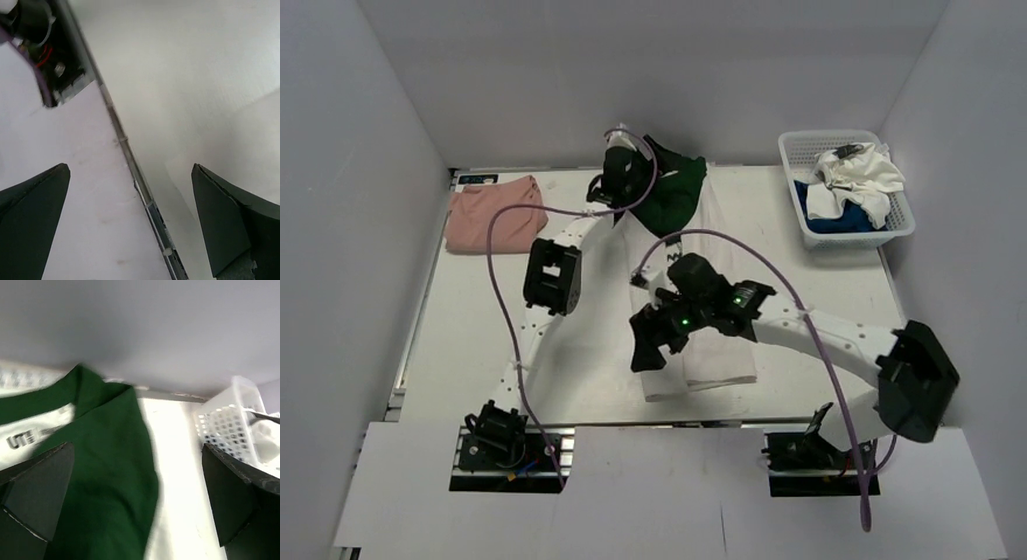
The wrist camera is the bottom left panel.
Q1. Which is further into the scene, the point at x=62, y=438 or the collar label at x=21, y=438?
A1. The point at x=62, y=438

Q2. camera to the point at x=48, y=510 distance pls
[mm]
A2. Approx. 113 mm

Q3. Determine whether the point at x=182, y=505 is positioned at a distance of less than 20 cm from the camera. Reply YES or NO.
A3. NO

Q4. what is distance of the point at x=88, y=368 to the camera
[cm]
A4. Approx. 25.6 cm

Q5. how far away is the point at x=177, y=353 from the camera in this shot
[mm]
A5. Approx. 267 mm

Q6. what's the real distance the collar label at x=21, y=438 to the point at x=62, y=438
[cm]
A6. Approx. 3.8 cm

